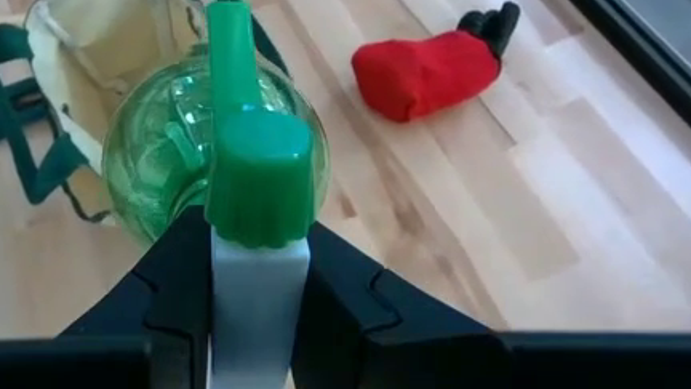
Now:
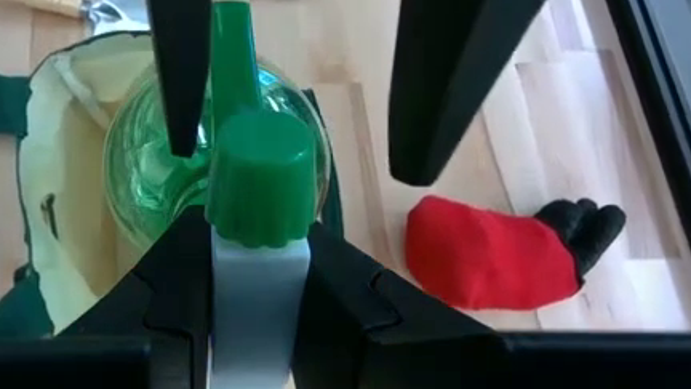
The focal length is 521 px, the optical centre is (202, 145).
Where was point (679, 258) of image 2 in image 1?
[583, 32]
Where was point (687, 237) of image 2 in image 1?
[584, 15]
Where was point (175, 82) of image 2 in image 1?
moved
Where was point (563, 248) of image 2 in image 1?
[480, 42]
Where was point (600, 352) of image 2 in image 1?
on the gripper
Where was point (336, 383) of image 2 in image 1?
on the gripper
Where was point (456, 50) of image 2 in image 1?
moved
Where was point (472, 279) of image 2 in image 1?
[413, 83]
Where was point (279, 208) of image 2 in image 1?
on the gripper
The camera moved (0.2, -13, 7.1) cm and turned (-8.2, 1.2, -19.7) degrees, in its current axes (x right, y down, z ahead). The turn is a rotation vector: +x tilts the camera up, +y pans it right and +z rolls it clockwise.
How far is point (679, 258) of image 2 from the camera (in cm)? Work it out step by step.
Match in image 1: (583, 32)
Lens distortion: too large to triangulate
Estimated depth ≈ 38.4 cm
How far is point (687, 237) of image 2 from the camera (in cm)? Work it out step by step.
Match in image 1: (584, 15)
Lens distortion: too large to triangulate
Estimated depth ≈ 38.8 cm
